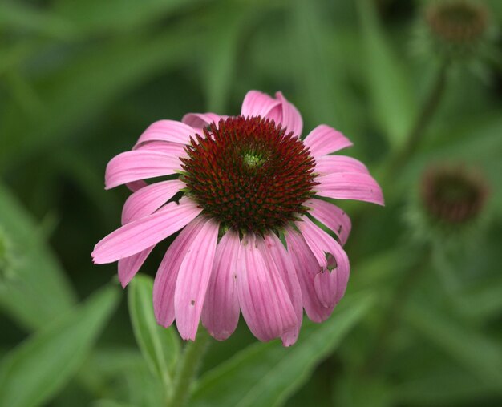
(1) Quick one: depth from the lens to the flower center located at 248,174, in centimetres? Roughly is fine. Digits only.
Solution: 31
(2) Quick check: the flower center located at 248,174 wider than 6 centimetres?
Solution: no
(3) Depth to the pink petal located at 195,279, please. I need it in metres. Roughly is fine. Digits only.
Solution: 0.28
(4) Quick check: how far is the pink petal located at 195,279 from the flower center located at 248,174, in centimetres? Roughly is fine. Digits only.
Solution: 4
